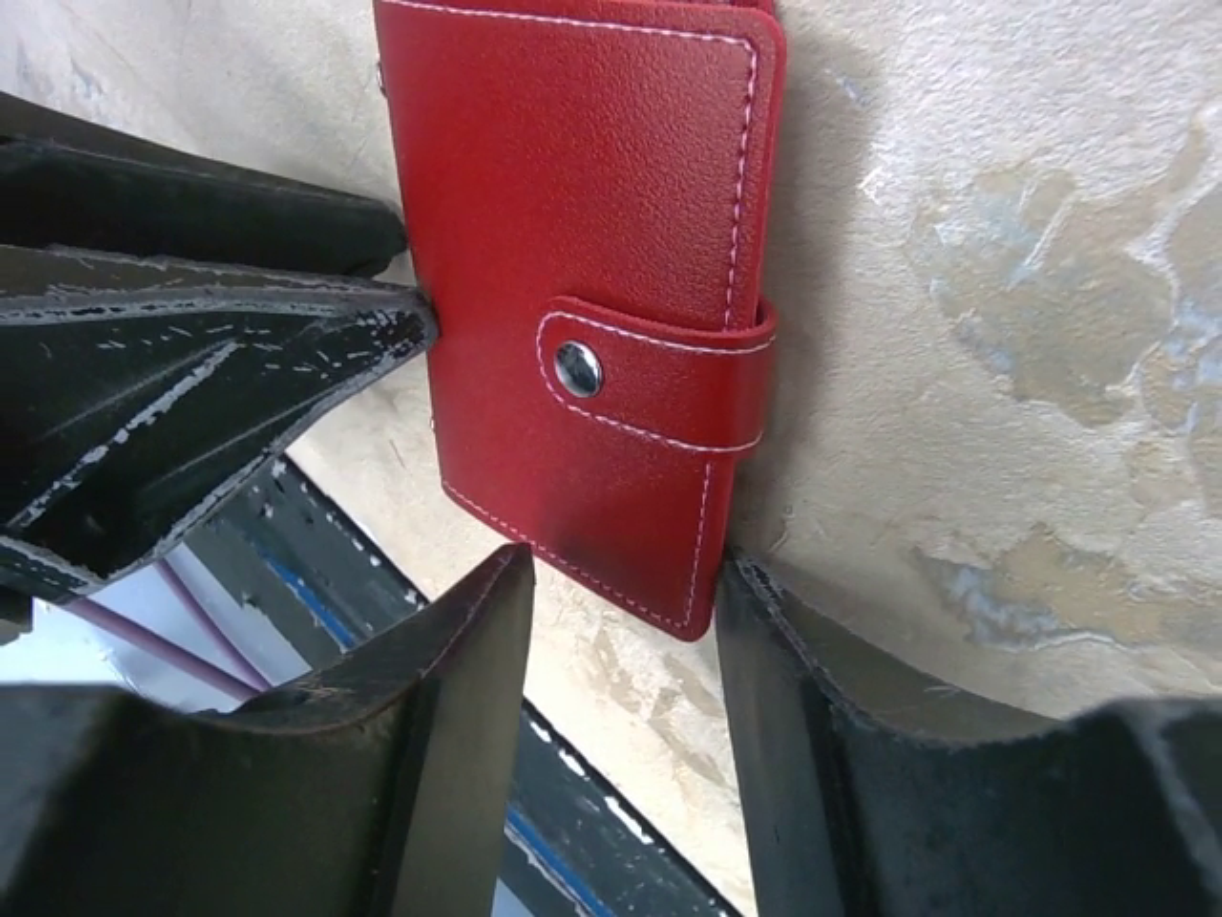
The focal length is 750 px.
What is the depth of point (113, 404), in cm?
12.4
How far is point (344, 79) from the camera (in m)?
0.157
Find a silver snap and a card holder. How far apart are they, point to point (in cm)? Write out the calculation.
Silver snap: at (579, 371), depth ≈ 12.9 cm
Card holder: at (583, 142), depth ≈ 10.9 cm
Gap across the image ≈ 3.1 cm
Depth gap = 12.9 - 10.9 = 2.0 cm
Straight-line distance = sqrt(gap across the image^2 + depth gap^2) = sqrt(3.1^2 + 2.0^2) = 3.7 cm
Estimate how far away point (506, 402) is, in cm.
14.9
